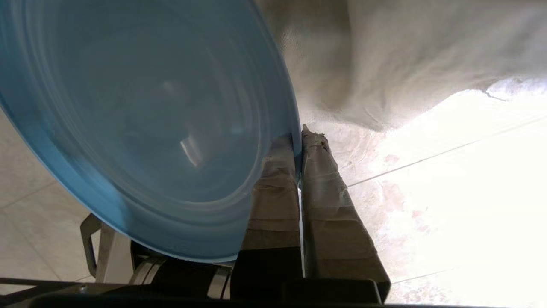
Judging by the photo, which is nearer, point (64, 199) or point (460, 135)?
point (460, 135)

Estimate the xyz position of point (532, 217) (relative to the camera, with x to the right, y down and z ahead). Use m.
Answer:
(0.612, 0.147, 0.647)

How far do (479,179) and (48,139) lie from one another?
0.777 metres

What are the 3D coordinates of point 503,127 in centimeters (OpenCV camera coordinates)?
(49.5, -5.9, 58.8)

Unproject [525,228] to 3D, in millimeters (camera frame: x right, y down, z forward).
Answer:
(607, 177, 658)

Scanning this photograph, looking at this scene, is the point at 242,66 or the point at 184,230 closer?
the point at 242,66

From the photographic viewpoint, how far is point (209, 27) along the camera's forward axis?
0.480ft

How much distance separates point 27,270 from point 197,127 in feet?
4.185

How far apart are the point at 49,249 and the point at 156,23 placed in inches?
45.74

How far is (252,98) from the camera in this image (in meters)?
0.158

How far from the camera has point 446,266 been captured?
2.371 feet

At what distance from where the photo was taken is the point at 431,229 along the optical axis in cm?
69.4

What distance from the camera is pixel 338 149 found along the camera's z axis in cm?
65.5

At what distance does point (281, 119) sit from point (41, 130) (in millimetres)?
164

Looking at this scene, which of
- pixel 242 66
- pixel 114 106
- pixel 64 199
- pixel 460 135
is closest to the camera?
pixel 242 66

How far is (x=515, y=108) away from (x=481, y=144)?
93mm

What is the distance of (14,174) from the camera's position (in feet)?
2.826

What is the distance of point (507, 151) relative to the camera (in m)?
0.604

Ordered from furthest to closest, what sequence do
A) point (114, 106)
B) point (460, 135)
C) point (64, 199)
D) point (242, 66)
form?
1. point (64, 199)
2. point (460, 135)
3. point (114, 106)
4. point (242, 66)

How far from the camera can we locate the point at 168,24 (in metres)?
0.153

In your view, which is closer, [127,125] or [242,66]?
[242,66]

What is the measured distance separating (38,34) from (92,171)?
0.095m

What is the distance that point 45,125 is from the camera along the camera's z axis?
184mm
